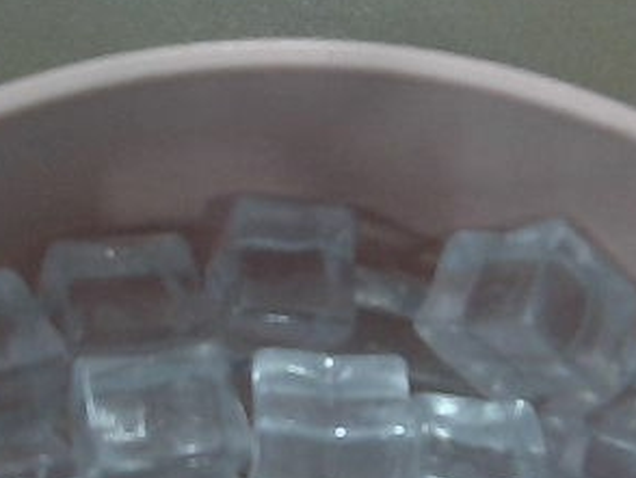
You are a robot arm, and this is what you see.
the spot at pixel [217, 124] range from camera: 12.7 centimetres
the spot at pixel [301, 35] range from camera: 22.0 centimetres
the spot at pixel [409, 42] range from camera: 22.1 centimetres
